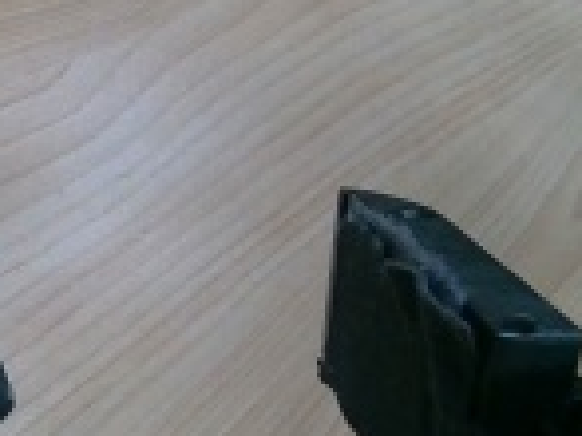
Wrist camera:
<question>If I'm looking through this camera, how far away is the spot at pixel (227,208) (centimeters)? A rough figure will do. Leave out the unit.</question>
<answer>24</answer>
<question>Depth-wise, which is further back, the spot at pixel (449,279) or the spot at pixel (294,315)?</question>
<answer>spot at pixel (294,315)</answer>
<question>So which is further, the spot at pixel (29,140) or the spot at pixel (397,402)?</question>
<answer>spot at pixel (29,140)</answer>
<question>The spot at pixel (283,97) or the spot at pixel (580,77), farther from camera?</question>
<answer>spot at pixel (580,77)</answer>
